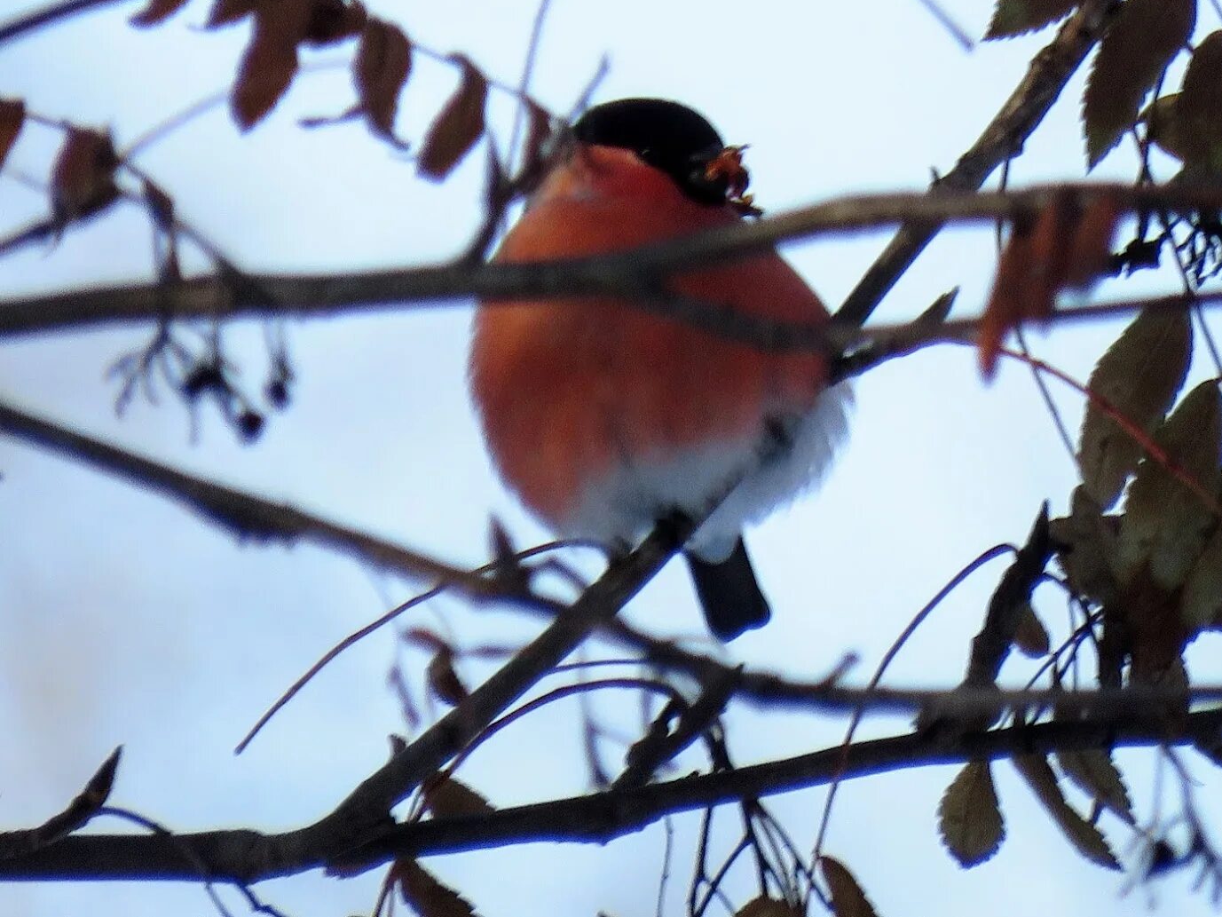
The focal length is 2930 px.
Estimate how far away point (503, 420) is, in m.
0.925
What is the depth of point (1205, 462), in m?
0.718
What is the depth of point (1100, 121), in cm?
73.1
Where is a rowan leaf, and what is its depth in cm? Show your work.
Position in the image: (1175, 491)
Endpoints: (1150, 575), (1211, 382)
Apparent size = sqrt((1211 - 1150)**2 + (575 - 382)**2) = 202 px
Real size ~ 4.9 cm
Depth = focal length * real size / apparent size = 2930 * 4.9 / 202 = 71.1 cm
